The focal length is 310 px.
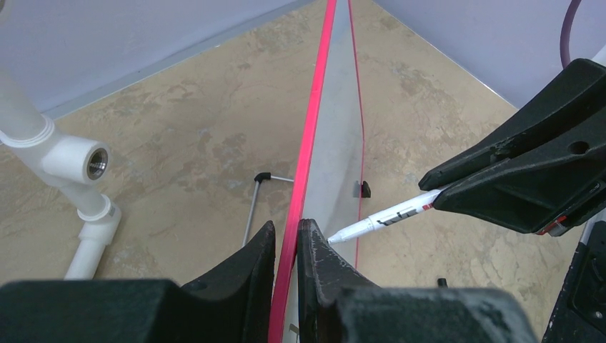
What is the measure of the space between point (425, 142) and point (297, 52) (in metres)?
0.30

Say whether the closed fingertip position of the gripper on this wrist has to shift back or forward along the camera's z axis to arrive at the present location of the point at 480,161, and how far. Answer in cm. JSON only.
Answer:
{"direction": "forward", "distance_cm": 4.6}

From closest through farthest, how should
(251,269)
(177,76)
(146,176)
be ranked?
1. (251,269)
2. (146,176)
3. (177,76)

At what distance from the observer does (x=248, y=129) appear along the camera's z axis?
0.49 metres

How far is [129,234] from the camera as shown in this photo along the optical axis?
1.255 ft

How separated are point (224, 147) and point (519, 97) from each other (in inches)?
26.10

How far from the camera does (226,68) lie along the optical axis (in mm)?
546

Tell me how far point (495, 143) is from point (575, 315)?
44.6 cm

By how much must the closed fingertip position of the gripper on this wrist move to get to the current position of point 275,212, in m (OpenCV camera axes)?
(-0.038, 0.030, 0.289)

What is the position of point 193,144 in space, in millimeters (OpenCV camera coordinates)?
(-172, -44, 460)

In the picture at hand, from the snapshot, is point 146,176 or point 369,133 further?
point 369,133

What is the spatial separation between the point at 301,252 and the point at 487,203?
0.467 ft

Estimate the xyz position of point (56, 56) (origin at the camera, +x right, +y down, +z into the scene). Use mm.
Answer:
(-348, -163, 419)

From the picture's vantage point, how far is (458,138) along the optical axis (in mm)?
582

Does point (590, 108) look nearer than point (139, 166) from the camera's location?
Yes

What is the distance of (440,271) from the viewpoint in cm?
44.4

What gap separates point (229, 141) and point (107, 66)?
0.763 ft

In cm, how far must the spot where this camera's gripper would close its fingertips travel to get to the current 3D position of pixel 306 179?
2.4

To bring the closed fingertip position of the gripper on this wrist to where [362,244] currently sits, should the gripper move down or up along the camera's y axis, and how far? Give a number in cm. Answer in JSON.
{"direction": "down", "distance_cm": 7.7}

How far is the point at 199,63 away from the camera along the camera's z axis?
0.54 m

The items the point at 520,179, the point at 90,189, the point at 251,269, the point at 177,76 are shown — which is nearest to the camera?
the point at 251,269

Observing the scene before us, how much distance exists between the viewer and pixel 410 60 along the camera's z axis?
2.189 ft

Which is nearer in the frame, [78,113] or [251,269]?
[251,269]

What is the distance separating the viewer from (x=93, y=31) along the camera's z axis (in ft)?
1.42

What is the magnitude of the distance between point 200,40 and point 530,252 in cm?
68.5

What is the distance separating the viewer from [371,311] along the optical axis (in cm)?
3.2

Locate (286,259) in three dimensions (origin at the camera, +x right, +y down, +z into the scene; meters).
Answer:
(-0.009, 0.034, 0.124)
